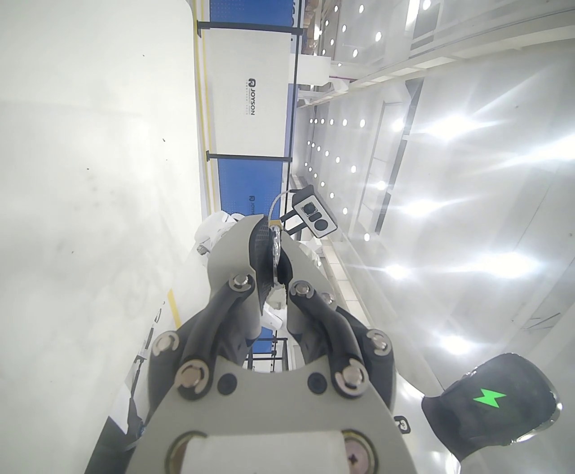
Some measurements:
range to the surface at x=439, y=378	3.514 metres.
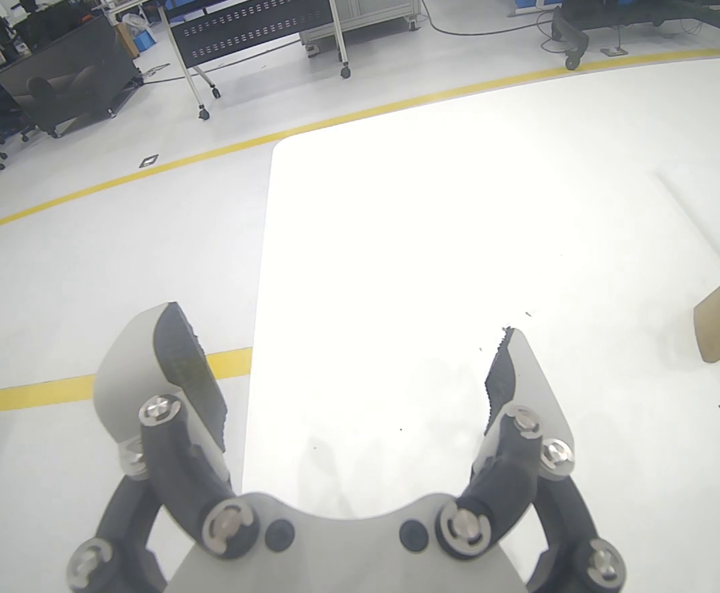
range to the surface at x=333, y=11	2.137 metres.
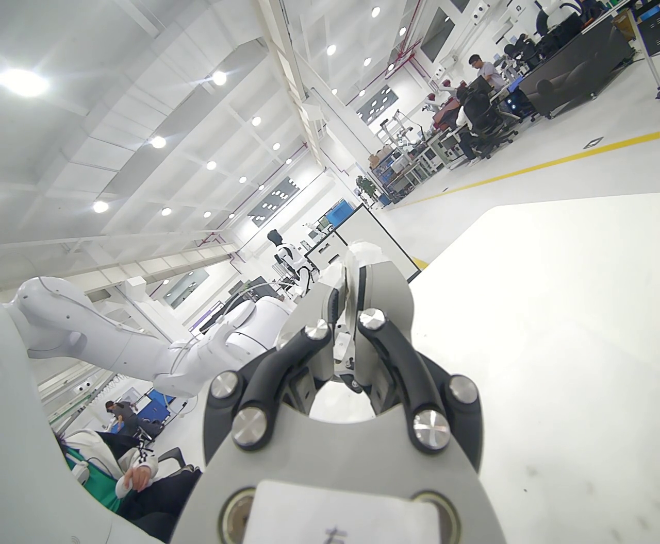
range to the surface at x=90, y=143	2.707 metres.
